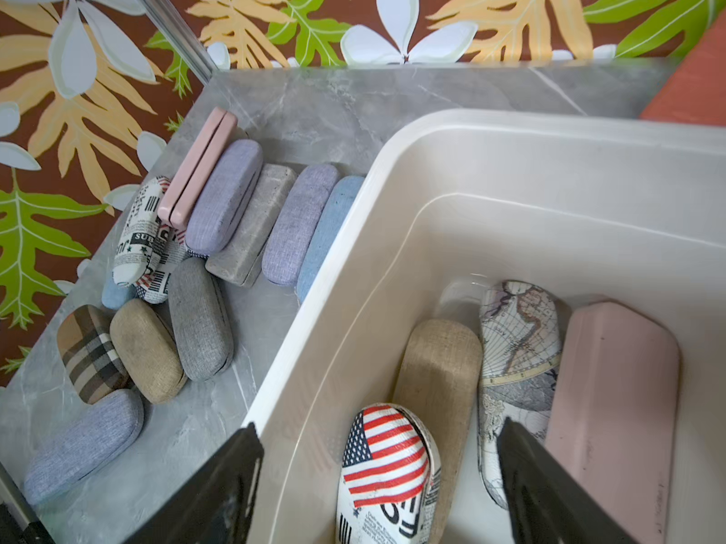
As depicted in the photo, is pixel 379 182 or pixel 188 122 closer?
pixel 379 182

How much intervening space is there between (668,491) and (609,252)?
14.5 cm

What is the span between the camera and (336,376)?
175mm

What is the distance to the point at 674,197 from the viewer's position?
0.462 feet

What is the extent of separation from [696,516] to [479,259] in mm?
190

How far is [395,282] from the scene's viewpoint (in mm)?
208

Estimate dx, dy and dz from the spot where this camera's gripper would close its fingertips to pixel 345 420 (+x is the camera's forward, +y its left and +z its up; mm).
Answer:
(102, 14, -38)

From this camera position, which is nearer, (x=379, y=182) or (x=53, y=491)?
(x=379, y=182)

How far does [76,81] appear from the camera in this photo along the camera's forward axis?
52.4 cm

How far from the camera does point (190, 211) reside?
403mm

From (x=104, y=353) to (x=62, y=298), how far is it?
11.30 inches

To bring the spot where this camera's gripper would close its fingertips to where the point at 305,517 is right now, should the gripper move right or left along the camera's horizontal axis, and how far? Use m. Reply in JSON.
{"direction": "left", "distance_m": 0.037}

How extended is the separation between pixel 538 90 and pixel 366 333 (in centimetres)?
36.9

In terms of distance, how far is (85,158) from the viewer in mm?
557

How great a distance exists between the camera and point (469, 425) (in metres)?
0.252

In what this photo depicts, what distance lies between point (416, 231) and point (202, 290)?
29.5 cm

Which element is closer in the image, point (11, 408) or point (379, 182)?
point (379, 182)

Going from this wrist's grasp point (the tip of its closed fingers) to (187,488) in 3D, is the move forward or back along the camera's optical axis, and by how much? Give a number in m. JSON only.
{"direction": "back", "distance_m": 0.023}

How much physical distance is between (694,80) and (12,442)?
0.884 m

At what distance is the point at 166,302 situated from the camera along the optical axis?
43.8 cm

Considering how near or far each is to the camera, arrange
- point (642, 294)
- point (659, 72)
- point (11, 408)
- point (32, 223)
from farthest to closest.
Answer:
point (32, 223) > point (11, 408) > point (659, 72) > point (642, 294)

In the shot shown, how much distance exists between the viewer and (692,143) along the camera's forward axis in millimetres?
123

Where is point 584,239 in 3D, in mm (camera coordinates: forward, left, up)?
(187, -138, 19)

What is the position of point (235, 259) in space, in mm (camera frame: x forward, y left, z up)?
(384, 158, 14)

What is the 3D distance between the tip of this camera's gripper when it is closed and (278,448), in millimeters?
75

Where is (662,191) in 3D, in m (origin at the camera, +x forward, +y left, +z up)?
(0.141, -0.141, 0.036)

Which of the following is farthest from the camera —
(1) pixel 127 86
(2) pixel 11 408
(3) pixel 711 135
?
(1) pixel 127 86
